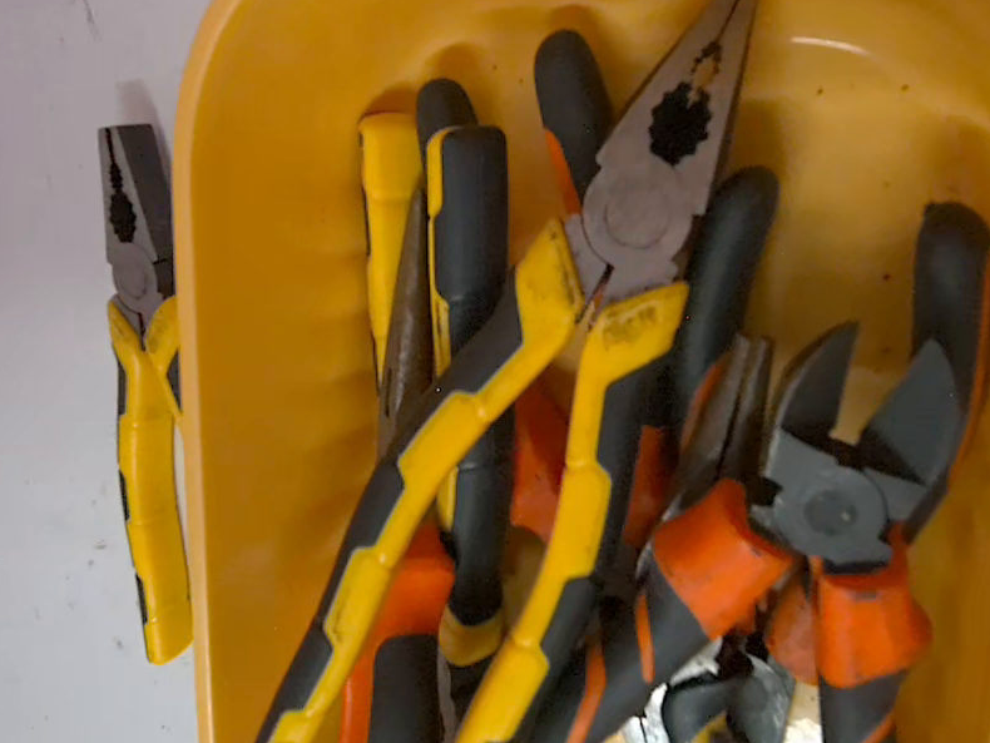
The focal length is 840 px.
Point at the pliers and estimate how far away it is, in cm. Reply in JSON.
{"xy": [142, 311], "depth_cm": 27.8}
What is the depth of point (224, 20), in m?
0.179
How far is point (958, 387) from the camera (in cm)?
14.1
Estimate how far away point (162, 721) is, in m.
0.339
